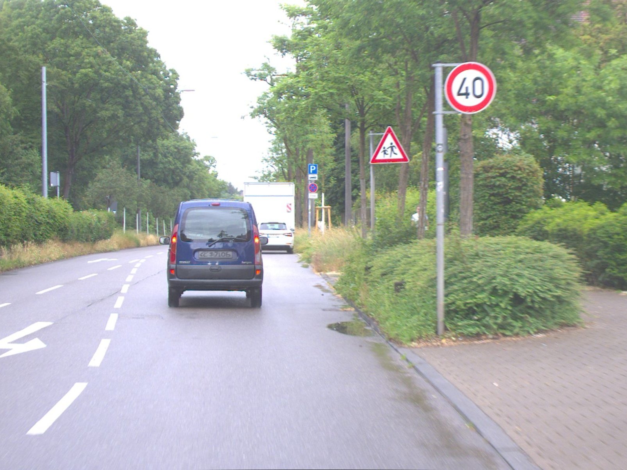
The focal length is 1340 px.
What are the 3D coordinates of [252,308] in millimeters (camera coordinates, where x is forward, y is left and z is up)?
(21837, 994, -1192)

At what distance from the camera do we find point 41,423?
9863 mm

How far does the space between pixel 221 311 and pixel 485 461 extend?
523 inches

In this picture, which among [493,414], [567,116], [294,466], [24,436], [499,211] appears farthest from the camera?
[567,116]

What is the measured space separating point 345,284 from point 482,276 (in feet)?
42.0

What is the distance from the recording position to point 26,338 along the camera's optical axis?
16645 millimetres

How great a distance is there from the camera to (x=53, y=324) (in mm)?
19026

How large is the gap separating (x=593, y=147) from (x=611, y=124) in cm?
135

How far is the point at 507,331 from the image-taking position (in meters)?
15.5

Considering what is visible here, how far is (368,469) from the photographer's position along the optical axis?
8.14m

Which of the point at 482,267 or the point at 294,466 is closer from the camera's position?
the point at 294,466

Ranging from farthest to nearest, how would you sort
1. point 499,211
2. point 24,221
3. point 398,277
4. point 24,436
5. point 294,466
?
point 24,221
point 499,211
point 398,277
point 24,436
point 294,466

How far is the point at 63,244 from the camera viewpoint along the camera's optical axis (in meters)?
50.3

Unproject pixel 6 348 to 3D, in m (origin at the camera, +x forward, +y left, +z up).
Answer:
(15.34, 3.51, -1.29)

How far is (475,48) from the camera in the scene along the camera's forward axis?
19000 millimetres

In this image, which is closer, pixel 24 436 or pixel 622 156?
pixel 24 436

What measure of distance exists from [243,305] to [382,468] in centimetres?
1479

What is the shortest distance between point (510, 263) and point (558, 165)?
25.0m

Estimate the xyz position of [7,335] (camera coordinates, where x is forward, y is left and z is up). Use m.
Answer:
(17.15, 3.91, -1.27)

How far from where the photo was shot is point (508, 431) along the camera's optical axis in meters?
9.35

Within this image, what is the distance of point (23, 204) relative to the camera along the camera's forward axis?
42.2 meters

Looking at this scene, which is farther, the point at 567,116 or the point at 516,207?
the point at 567,116

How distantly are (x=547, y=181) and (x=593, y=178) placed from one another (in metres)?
5.77
